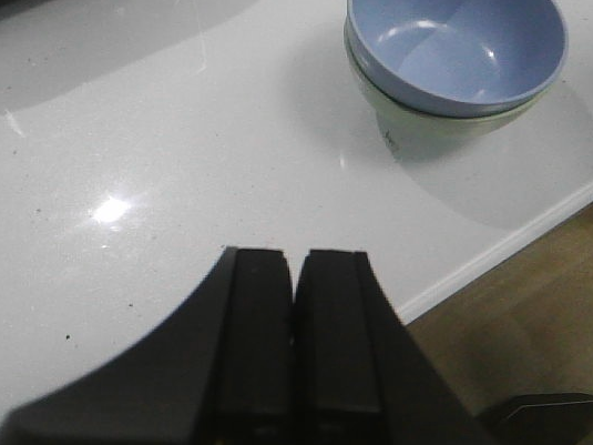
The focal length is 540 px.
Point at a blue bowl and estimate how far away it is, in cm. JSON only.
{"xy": [455, 30], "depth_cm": 38.3}
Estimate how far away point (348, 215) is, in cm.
34.3
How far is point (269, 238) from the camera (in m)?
0.34
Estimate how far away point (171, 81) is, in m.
0.40
